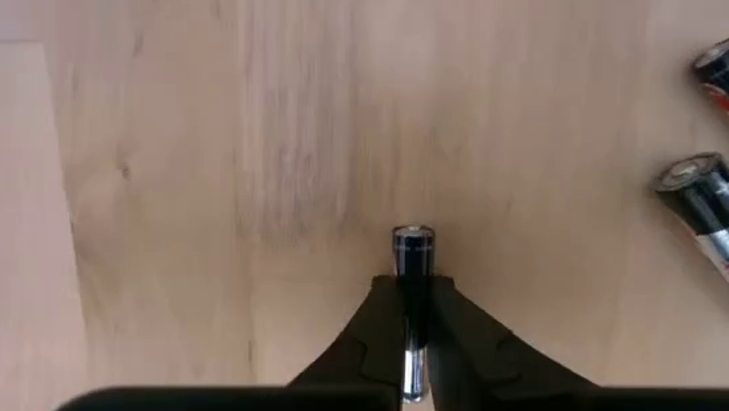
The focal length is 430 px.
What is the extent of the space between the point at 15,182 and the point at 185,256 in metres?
0.045

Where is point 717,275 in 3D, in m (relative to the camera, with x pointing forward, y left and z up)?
(0.099, -0.085, -0.017)

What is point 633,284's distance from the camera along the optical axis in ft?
0.332

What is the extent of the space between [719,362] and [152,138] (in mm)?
150

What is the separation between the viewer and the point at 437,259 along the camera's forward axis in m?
0.104

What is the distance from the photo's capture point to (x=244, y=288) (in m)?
0.109

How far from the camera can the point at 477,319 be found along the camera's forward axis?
0.078 metres

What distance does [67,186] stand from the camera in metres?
0.108

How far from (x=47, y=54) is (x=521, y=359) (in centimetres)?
12.0

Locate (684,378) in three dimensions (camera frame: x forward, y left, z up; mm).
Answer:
(104, -82, -44)

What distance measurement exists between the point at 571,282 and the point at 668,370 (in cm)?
3.5

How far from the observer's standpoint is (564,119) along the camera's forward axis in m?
0.097

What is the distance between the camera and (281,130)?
10.2 centimetres

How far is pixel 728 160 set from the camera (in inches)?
3.73

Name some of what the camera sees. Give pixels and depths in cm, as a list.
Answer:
- small dark-and-silver battery (411, 250): 10.0 cm
